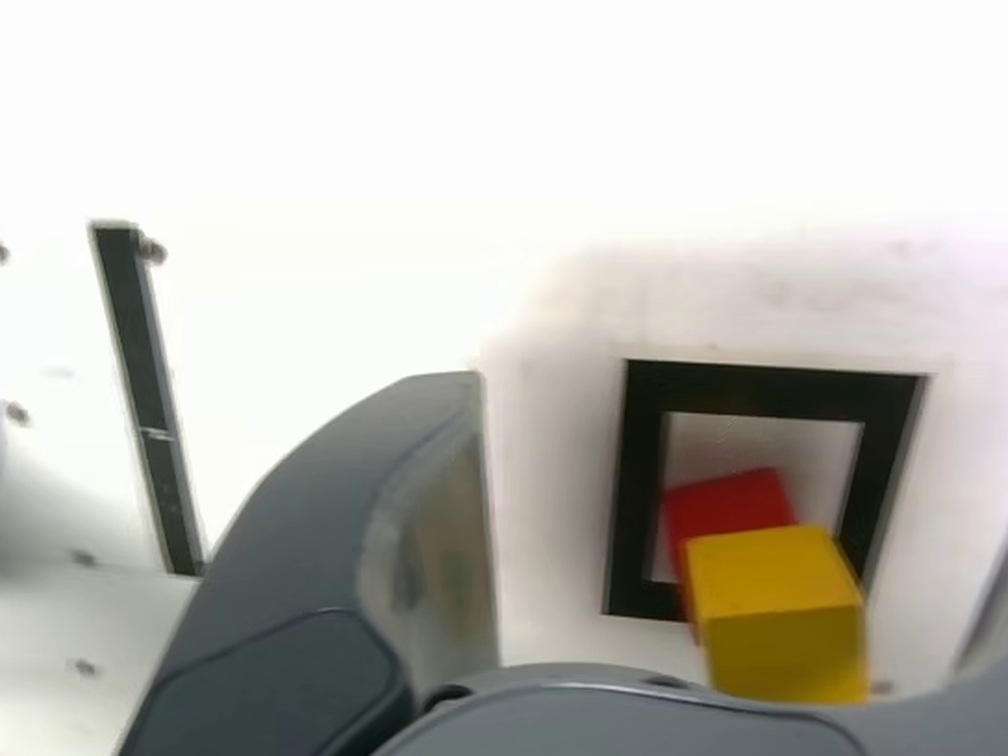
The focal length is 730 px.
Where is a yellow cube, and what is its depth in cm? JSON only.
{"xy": [779, 603], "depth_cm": 19.2}
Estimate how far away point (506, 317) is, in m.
0.246
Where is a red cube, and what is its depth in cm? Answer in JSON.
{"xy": [745, 501], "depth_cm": 24.1}
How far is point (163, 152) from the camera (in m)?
0.242
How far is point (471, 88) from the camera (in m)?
0.219
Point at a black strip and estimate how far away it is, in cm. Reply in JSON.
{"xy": [115, 239], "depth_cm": 25.7}
